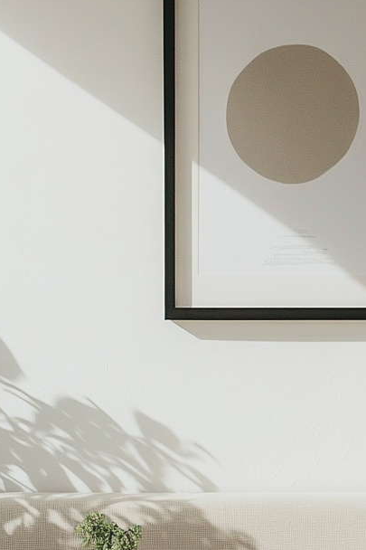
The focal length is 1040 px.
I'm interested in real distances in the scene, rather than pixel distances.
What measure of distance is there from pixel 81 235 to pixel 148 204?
0.68 ft

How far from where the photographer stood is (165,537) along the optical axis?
271 centimetres

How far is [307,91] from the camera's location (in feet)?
9.85

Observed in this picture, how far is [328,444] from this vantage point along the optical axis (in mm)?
2917

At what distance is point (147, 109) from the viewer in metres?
3.00

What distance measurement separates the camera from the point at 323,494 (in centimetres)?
281

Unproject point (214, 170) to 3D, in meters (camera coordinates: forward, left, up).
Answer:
(2.97, -0.09, 0.29)

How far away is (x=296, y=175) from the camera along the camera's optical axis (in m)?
2.98

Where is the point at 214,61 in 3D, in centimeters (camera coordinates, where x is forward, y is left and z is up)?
(300, -9, 58)

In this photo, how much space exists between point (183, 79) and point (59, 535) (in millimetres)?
1301

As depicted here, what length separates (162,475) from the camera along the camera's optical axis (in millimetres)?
2884

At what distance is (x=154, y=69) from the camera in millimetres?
3009

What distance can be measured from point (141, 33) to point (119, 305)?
76 centimetres

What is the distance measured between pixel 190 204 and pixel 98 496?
846 millimetres

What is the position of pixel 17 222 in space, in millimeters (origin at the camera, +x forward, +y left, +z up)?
(2941, 462, 146)

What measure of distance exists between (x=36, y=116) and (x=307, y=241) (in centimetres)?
83

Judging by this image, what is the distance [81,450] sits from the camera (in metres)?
2.88

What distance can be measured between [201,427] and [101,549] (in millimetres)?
1104
